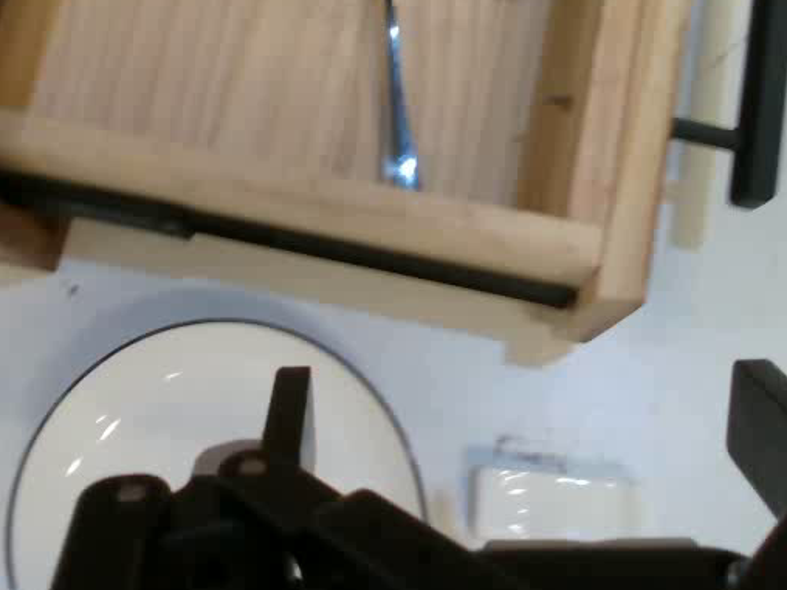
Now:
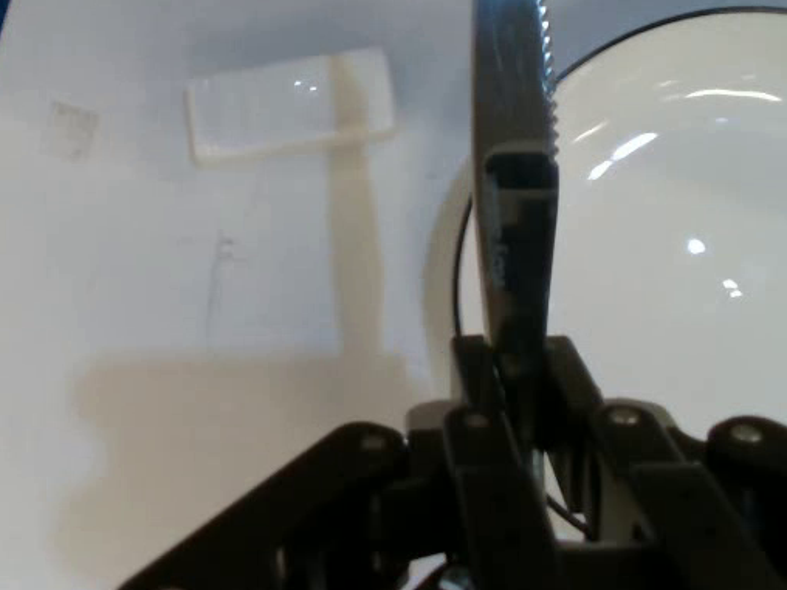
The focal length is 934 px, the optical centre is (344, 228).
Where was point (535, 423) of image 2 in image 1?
out of view
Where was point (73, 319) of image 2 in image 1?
out of view
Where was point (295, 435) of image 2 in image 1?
out of view
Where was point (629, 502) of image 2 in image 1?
on the gripper
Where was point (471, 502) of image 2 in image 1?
on the gripper
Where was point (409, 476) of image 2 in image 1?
out of view
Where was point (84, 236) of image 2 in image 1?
out of view
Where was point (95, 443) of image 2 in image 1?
out of view
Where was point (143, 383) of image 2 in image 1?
out of view
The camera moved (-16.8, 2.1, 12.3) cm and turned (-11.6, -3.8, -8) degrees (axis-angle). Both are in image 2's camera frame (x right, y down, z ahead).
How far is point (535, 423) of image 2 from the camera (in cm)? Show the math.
In image 1: out of view, so can't triangulate
Estimated depth ≈ 17.1 cm
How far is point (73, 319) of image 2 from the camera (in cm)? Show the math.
In image 1: out of view, so can't triangulate
Estimated depth ≈ 35.0 cm
